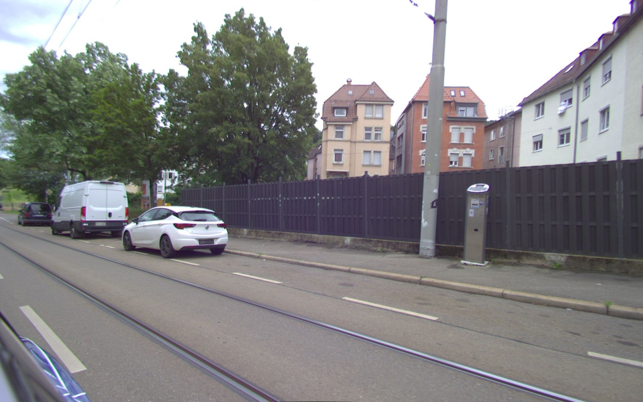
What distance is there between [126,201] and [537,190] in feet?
54.4

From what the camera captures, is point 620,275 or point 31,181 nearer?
point 620,275

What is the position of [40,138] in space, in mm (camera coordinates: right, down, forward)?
(-24125, -5208, 29163)

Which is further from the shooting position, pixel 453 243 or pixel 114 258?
pixel 114 258

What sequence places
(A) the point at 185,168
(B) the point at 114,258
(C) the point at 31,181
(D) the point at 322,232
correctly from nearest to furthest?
(B) the point at 114,258
(D) the point at 322,232
(A) the point at 185,168
(C) the point at 31,181

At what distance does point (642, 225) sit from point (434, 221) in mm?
3686

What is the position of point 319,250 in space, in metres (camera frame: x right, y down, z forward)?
(0.10, 1.46, 9.92)

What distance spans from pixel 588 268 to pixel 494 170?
258 centimetres

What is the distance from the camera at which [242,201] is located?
45.6 feet

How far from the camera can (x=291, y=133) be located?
21.8m

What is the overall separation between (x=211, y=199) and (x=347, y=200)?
7686 millimetres

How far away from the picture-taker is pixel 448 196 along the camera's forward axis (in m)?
8.31

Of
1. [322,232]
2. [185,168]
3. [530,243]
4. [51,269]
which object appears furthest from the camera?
[185,168]

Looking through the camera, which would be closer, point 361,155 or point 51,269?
point 51,269

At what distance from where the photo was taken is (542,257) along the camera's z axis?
695 cm

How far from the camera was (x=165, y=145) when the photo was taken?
74.9 ft

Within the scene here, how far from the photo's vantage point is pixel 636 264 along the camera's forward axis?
602cm

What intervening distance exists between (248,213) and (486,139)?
49.4m

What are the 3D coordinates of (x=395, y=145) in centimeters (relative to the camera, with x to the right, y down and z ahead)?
(1370, -921, 5796)

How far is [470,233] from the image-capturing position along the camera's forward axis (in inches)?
296

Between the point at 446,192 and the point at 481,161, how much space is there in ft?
128

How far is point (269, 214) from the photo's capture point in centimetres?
1276

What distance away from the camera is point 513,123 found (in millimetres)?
43784
